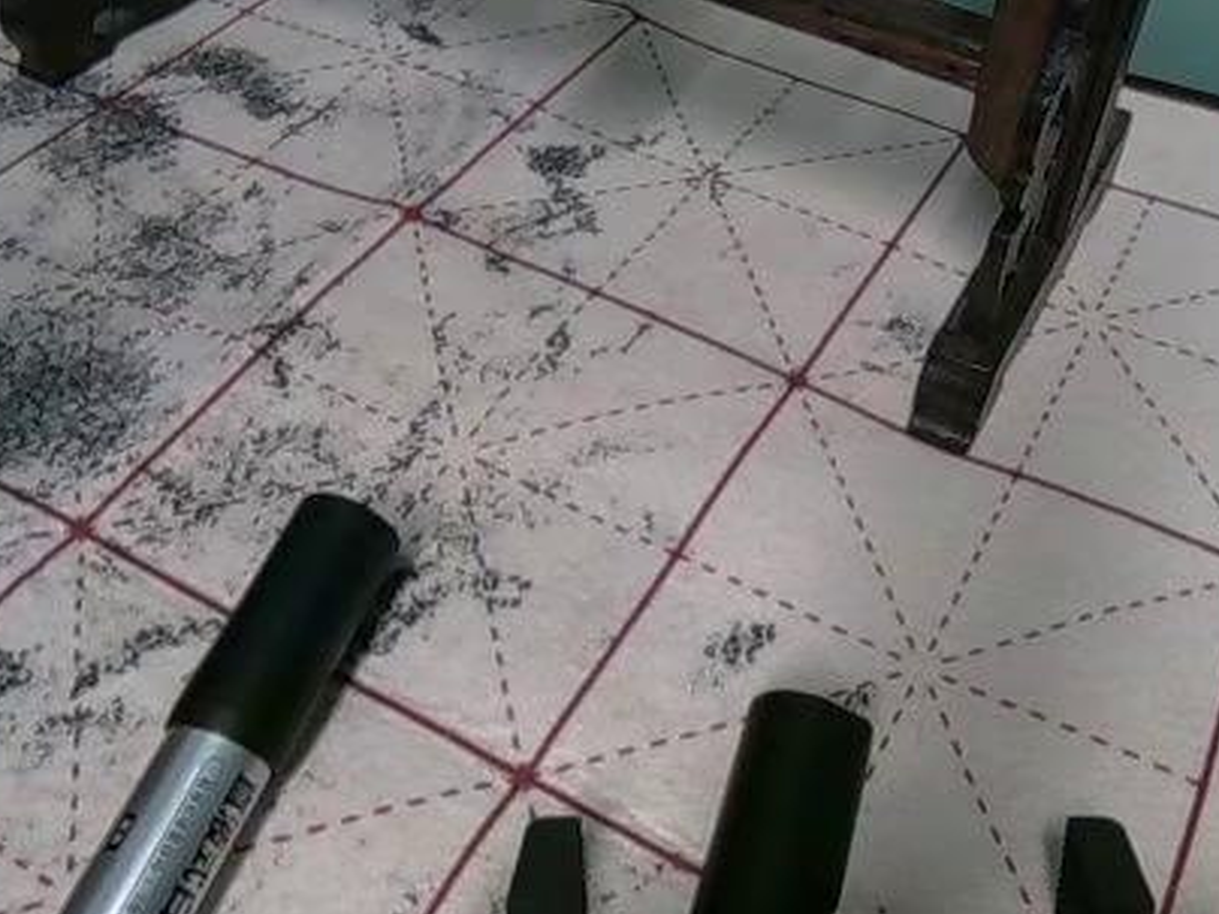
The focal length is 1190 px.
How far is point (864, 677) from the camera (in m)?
0.20
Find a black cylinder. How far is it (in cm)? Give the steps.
Position in the image: (779, 843)
Edge pixels: (713, 830), (844, 866)
Apparent span = √((844 − 713)² + (866 − 830)²) = 136 px
Actual span ≈ 2.0 cm
Distance from the camera = focal length × actual span ÷ apparent span = 1190 × 2.0 ÷ 136 = 17.5 cm
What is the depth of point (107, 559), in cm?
21.4
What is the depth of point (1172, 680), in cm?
20.6
